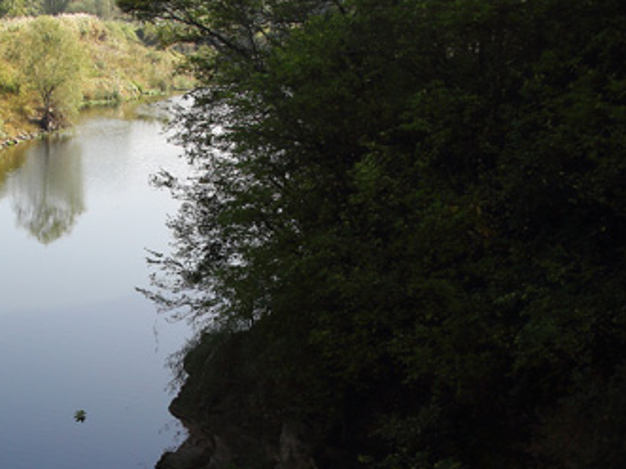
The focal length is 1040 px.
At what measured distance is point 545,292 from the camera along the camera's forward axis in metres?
12.8

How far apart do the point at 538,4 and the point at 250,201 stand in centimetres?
516

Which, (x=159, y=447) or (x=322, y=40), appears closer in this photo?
(x=322, y=40)

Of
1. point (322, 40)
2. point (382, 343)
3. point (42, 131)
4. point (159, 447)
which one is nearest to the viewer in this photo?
point (382, 343)

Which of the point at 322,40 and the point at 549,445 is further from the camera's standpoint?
the point at 322,40

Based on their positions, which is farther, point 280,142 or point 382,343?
point 280,142

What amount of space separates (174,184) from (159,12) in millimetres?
3760

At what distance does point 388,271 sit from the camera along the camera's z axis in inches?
576

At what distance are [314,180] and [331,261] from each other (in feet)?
6.40

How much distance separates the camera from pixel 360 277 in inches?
567

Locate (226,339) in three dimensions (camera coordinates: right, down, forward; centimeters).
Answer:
(-163, 197, 1944)

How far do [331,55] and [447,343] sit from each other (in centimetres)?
581

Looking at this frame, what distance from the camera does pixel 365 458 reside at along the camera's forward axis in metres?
13.8

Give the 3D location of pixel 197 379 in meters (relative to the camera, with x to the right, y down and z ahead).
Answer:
(-2.20, 2.78, 19.79)

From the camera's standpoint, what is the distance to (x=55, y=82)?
229ft

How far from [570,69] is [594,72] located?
87 cm

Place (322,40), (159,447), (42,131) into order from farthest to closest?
(42,131)
(159,447)
(322,40)

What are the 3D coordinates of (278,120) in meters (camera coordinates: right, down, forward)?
(-0.59, -1.85, 17.40)

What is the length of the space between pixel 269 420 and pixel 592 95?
23.1ft

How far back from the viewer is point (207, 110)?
22.2m

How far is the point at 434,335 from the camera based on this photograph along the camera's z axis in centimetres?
1357

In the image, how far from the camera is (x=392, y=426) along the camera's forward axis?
1344 centimetres

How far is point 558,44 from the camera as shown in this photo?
1529 cm
